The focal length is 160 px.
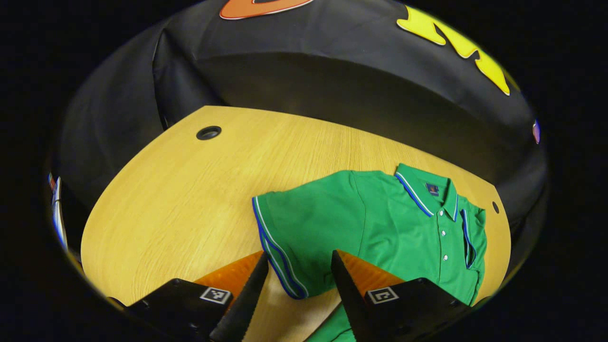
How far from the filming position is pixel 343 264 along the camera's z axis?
9.8 centimetres

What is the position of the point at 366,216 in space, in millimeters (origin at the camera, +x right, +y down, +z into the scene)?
(77, 60, 168)

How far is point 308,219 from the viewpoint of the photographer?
165 mm

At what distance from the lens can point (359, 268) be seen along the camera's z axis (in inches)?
3.48

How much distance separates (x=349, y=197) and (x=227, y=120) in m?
0.302

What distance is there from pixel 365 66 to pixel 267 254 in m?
0.347

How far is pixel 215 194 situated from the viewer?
0.176 m

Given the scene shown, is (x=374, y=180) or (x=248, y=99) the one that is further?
(x=248, y=99)

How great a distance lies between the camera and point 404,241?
14.3 centimetres

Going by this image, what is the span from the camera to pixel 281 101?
11.95 inches

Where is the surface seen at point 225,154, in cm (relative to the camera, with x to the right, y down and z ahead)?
(-12.7, -3.4, 22.4)

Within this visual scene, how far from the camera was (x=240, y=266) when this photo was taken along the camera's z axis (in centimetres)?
9.1

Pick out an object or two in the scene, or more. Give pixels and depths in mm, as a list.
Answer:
- counter (180,199): 159 mm
- collar (425,192): 200 mm

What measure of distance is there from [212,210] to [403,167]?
31.7cm

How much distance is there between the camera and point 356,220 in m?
0.165

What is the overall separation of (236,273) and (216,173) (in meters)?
0.164

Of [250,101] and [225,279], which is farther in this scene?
[250,101]

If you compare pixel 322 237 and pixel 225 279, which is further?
pixel 322 237
